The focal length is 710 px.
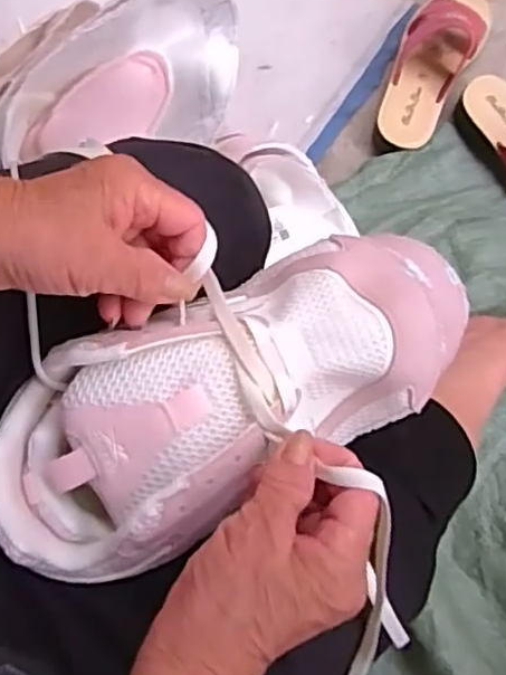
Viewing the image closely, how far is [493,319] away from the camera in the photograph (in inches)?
28.40

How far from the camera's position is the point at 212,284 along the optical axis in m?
0.35

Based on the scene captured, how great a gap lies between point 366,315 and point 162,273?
10.6 cm

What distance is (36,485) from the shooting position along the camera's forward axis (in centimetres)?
36.6

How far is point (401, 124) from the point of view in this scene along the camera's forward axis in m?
0.77

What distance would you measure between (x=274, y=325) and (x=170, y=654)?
15.0cm

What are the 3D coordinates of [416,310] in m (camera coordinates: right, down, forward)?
(0.083, -0.015, 0.368)

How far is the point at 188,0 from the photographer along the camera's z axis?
0.51 metres

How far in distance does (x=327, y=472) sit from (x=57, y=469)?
12.8 centimetres

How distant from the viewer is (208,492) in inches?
13.37

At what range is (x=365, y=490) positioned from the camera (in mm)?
323

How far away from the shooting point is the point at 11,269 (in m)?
0.29

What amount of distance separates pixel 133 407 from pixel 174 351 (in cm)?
3.3

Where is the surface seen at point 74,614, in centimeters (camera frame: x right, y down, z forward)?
(-8.7, 13.2, 36.5)

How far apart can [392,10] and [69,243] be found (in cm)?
67.3

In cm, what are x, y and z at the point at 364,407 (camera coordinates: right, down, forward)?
(5.7, 3.5, 38.0)

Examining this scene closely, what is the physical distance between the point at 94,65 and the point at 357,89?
1.241ft

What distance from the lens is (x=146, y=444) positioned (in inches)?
13.57
